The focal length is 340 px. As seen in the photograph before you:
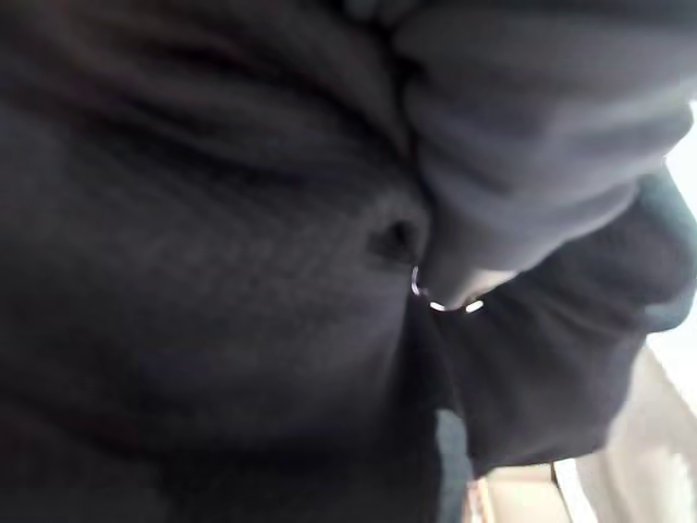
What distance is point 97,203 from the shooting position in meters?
0.062

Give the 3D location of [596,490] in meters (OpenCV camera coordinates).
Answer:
(0.248, 0.218, 0.354)

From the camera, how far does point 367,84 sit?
7.0cm

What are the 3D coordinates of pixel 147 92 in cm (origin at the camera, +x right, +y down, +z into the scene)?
(-3.7, -3.4, 6.1)

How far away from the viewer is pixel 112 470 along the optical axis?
0.224ft

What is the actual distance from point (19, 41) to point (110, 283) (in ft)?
0.137

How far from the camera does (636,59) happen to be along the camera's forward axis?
0.052m

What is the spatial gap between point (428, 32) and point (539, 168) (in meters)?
0.033

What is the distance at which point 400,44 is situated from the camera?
0.202 ft

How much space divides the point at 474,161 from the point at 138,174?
2.58 inches

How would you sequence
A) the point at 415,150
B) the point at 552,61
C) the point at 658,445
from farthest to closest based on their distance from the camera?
the point at 658,445 > the point at 415,150 > the point at 552,61

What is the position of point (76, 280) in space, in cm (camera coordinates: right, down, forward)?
(-5.3, 0.0, 6.4)

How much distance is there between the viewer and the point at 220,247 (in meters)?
0.069

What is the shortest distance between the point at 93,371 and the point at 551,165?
0.328ft

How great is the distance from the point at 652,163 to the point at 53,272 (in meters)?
0.120

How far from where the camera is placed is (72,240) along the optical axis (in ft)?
0.203

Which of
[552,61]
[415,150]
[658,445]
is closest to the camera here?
[552,61]

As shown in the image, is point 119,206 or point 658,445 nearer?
point 119,206

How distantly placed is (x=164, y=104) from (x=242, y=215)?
0.077 feet

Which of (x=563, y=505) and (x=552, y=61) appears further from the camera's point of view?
(x=563, y=505)

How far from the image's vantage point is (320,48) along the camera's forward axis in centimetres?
6.9

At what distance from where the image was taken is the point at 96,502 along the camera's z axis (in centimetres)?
6.4

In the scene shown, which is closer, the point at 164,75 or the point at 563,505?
the point at 164,75
